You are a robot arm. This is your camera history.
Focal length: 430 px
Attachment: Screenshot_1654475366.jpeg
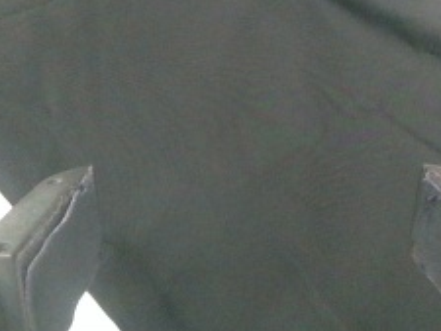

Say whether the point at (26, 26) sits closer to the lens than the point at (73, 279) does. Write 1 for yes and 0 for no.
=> 0
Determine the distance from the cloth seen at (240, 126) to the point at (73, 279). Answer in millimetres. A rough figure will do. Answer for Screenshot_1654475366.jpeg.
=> Roughly 91 millimeters.
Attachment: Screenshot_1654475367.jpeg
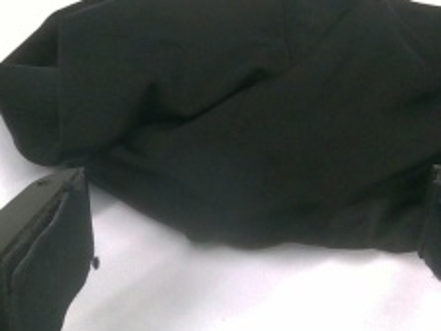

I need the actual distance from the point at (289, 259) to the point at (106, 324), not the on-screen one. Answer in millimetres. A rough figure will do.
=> The distance is about 69 millimeters.
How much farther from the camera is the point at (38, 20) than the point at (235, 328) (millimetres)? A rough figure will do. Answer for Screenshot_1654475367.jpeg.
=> 64 millimeters behind.
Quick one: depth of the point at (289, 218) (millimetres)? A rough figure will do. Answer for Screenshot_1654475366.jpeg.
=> 147 millimeters or so.
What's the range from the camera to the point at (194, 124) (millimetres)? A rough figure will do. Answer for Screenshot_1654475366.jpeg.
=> Roughly 157 millimeters.
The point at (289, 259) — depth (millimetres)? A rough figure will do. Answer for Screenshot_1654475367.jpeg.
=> 160 millimeters from the camera.
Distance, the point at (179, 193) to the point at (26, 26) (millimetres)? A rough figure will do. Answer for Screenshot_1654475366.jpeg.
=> approx 92 millimeters
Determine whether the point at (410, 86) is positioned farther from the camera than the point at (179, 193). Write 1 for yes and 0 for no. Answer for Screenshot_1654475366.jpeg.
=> 1
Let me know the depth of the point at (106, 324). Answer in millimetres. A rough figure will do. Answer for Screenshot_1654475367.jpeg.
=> Estimated at 136 millimeters.
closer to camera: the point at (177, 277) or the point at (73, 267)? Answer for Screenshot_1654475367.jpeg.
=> I'd say the point at (73, 267).
